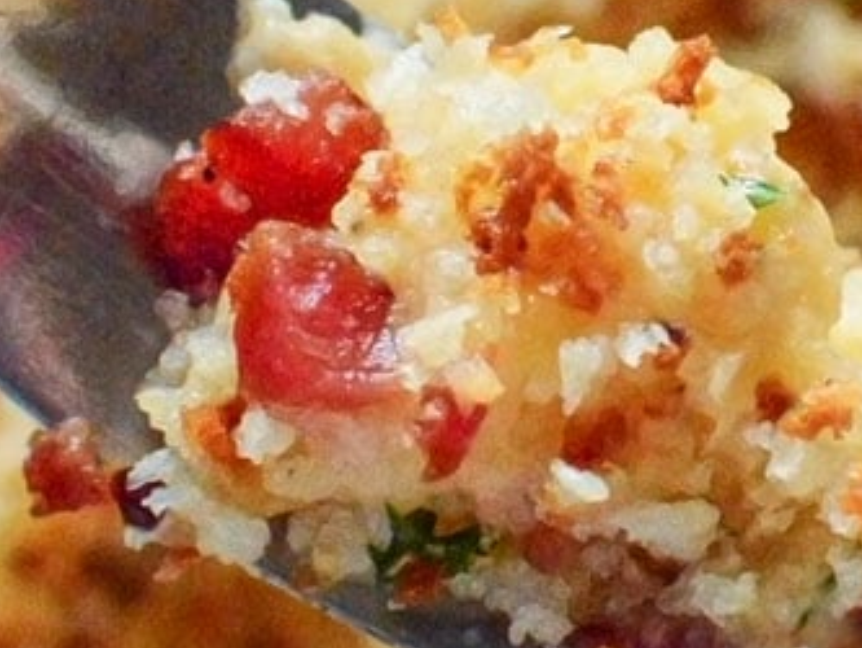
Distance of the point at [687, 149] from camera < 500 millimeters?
Yes.
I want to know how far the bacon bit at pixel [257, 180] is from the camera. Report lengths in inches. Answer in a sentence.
The bacon bit at pixel [257, 180] is at a depth of 8.7 inches.
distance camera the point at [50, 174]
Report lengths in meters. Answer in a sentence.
The range from the camera to the point at [50, 174] is 0.239 meters.
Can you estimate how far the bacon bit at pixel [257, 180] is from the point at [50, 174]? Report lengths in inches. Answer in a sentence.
In the real scene, the point at [50, 174] and the bacon bit at pixel [257, 180] are separated by 0.8 inches, point to point.
